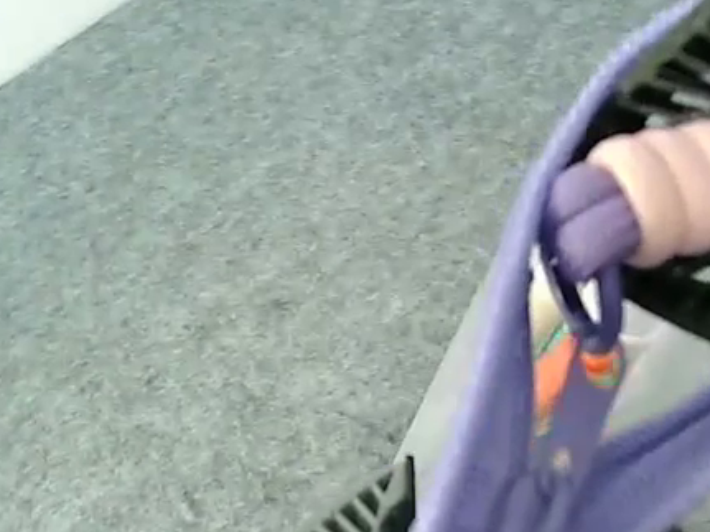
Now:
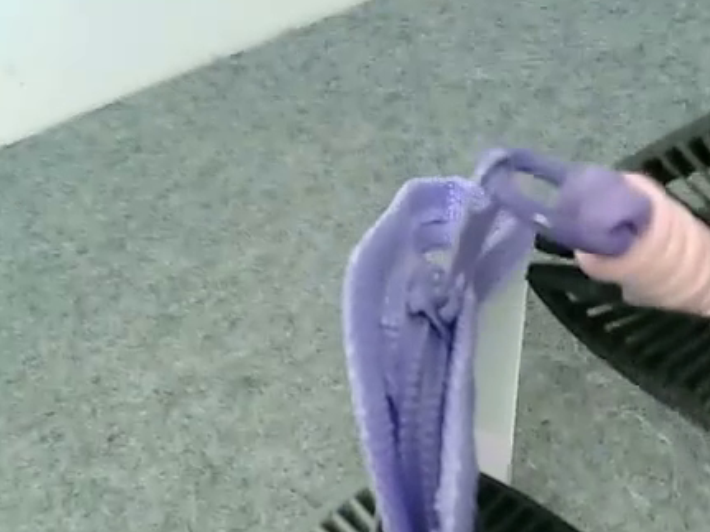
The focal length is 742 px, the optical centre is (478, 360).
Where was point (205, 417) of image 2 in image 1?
[240, 347]
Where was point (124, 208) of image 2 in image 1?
[124, 136]
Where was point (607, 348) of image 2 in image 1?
moved
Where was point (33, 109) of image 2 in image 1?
[15, 44]
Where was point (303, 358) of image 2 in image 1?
[333, 270]
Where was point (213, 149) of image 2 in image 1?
[206, 56]
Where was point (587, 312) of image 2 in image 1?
moved
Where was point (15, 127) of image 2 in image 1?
[2, 67]
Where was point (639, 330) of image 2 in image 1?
moved
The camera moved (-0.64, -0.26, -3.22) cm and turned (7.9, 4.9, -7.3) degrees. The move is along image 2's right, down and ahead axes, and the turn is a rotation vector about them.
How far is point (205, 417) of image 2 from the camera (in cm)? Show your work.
In image 1: (240, 347)
Lens distortion: small
Without the rotation = (240, 347) rotated by (-7.9, -4.9, 7.3) degrees = (164, 415)
Disparity in x = 164 - 205 = -41 px
Pixels from centre = 164 - 478 = -314 px
Depth = (focal length · move right - pixels from centre · move ahead) / disparity = (742 · (-0.64) - (-314) · (-3.22)) / (-41) = (-474.88 - 1011.08) / (-41) = -1485.96 / (-41) = 36.2 cm
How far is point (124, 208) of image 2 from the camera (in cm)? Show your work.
In image 1: (124, 136)
Lens distortion: small
Without the rotation = (124, 136) rotated by (-7.9, -4.9, 7.3) degrees = (83, 190)
Disparity in x = 83 - 124 = -41 px
Pixels from centre = 83 - 478 = -395 px
Depth = (focal length · move right - pixels from centre · move ahead) / disparity = (742 · (-0.64) - (-395) · (-3.22)) / (-41) = (-474.88 - 1271.9) / (-41) = -1746.78 / (-41) = 42.6 cm
